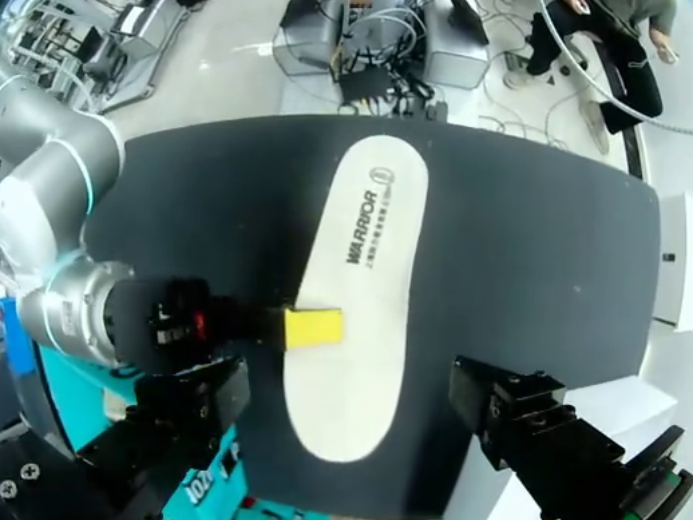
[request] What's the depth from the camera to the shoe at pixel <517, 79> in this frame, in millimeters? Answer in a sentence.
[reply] Measured from the camera, the shoe at pixel <517, 79> is 954 mm away.
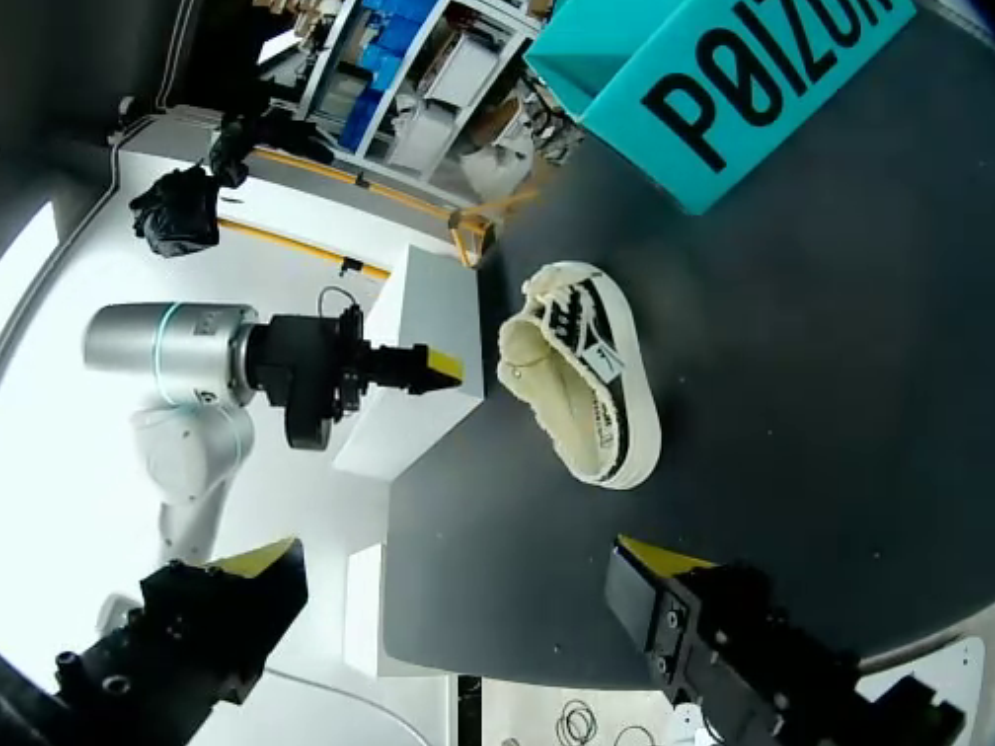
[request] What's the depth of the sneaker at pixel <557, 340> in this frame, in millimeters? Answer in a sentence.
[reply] Measured from the camera, the sneaker at pixel <557, 340> is 331 mm away.
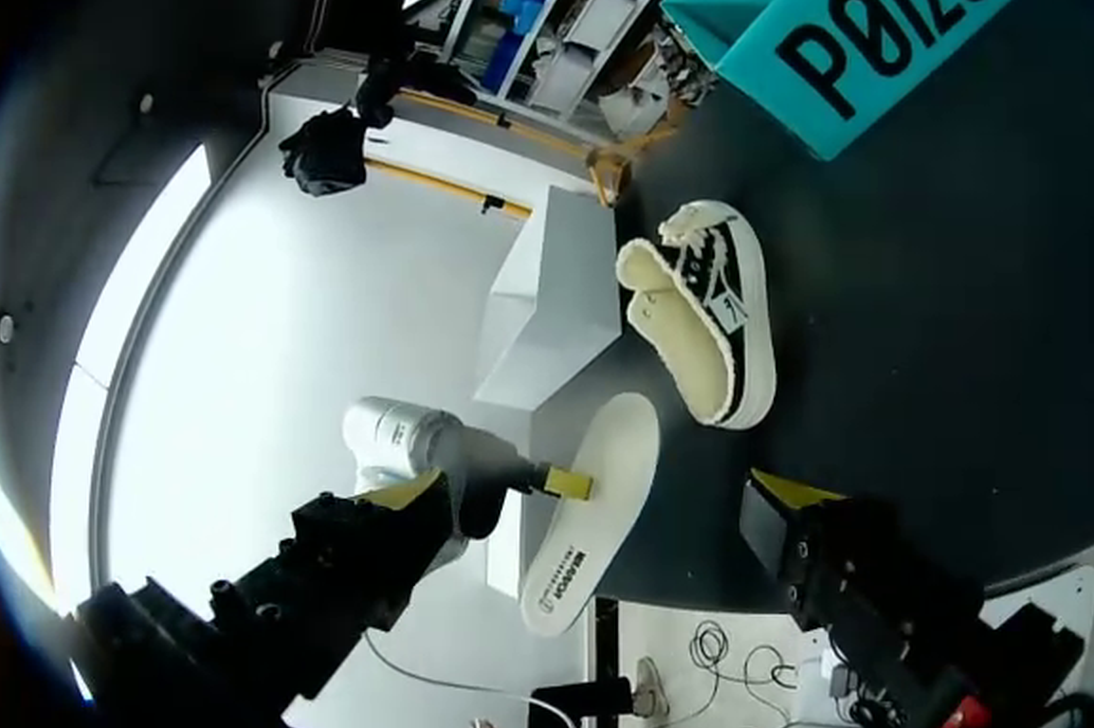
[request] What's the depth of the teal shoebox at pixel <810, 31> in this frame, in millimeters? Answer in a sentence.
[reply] Measured from the camera, the teal shoebox at pixel <810, 31> is 202 mm away.
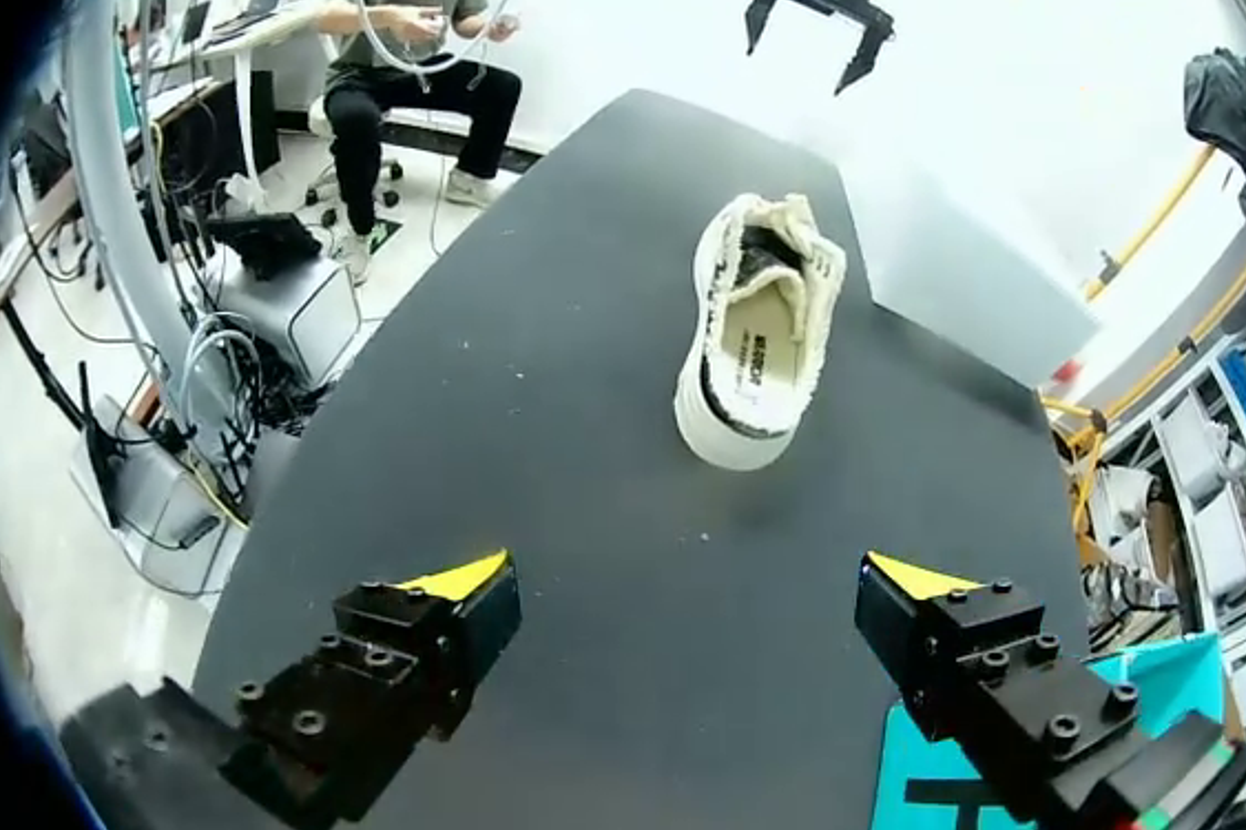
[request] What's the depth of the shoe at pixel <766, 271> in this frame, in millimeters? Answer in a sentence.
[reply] Measured from the camera, the shoe at pixel <766, 271> is 288 mm away.
